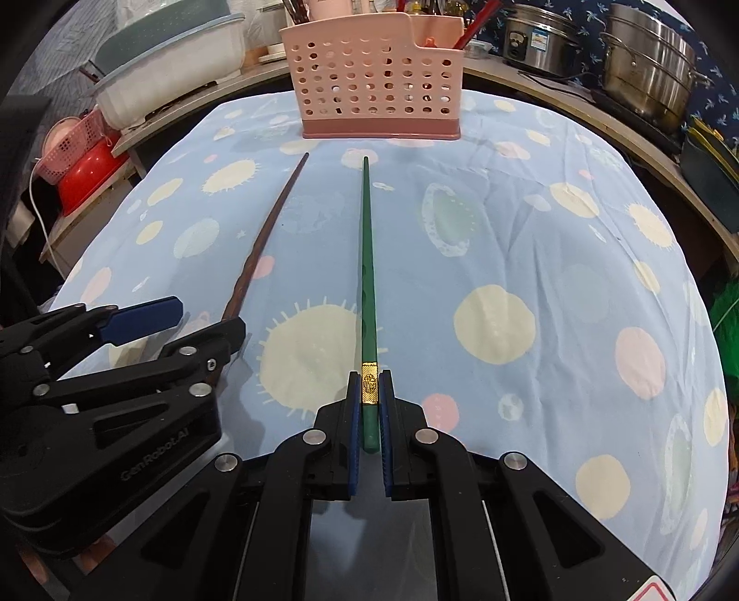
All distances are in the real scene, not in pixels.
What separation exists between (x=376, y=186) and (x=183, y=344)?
17.9cm

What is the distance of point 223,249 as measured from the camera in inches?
7.41

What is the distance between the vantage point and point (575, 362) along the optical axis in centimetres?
12.3

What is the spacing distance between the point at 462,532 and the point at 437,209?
191 mm

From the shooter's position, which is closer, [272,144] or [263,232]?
[263,232]

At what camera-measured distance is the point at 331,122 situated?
26.9 cm

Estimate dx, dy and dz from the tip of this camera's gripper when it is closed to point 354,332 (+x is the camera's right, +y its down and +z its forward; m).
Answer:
(-0.010, -0.026, 0.016)

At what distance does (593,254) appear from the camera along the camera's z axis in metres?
0.157

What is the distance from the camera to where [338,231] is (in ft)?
0.612

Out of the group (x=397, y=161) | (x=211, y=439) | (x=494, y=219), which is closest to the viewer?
(x=211, y=439)

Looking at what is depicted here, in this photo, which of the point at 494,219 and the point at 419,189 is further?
the point at 419,189

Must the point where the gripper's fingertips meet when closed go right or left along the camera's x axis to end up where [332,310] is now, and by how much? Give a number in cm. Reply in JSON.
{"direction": "left", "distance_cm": 2.2}

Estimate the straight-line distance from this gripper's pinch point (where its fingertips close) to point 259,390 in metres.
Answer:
0.057

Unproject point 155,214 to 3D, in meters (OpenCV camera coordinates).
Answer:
(-0.235, -0.105, 0.233)

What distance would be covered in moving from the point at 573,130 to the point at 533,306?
0.357m

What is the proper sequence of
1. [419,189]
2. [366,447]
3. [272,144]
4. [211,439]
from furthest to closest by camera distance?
1. [272,144]
2. [419,189]
3. [366,447]
4. [211,439]

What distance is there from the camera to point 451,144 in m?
0.250

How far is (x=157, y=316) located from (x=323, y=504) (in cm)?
13.3

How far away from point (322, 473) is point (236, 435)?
0.075m

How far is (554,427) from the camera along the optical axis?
108 millimetres

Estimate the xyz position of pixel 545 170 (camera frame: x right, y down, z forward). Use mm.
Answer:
(170, -138, 219)

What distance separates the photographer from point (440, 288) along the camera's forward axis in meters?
0.156

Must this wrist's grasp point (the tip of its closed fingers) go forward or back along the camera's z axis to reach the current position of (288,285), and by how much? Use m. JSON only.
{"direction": "forward", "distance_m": 0.035}

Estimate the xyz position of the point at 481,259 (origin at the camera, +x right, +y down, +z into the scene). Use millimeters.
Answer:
(67, -32, 165)

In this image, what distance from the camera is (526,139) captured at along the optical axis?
260mm

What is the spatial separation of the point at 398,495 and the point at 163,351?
9.5cm

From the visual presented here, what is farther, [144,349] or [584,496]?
[144,349]
